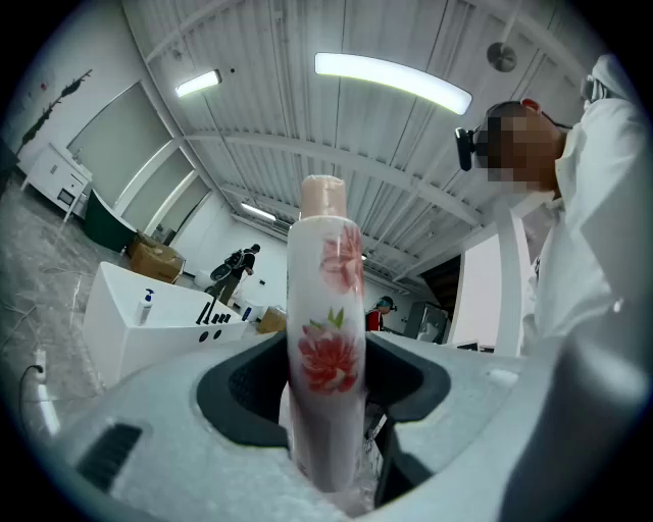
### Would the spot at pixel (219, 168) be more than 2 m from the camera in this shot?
Yes

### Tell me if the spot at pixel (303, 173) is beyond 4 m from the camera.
No

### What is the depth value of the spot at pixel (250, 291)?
4.4 m

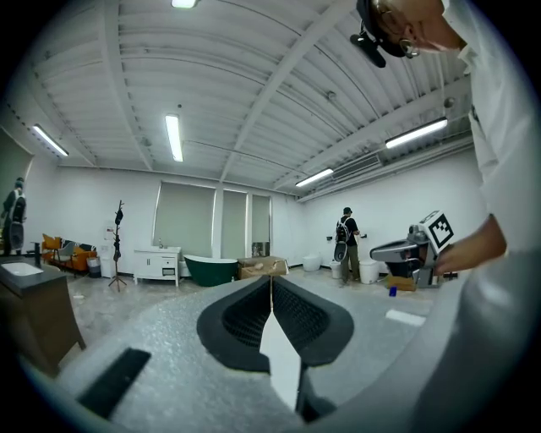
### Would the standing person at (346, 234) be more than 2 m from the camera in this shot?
Yes

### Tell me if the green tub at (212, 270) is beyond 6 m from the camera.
No

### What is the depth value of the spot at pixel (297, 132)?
2.0 m

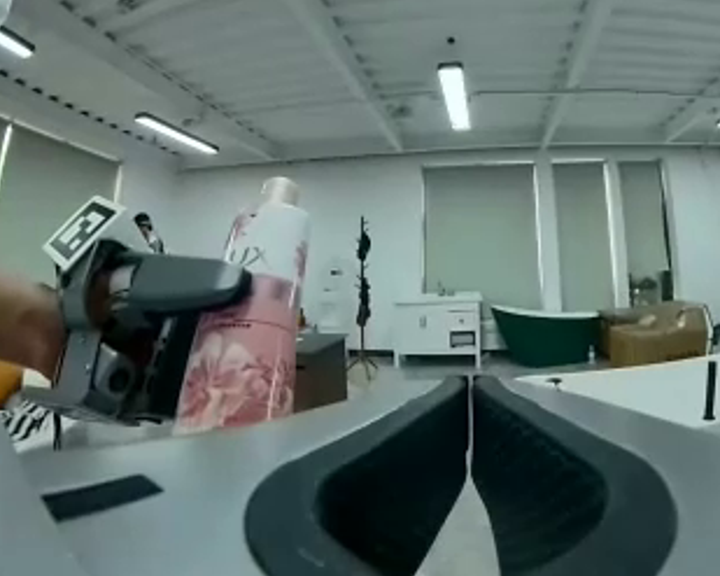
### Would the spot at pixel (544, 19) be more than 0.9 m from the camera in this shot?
Yes

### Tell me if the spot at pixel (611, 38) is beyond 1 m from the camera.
Yes

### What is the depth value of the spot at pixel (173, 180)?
5.6 m

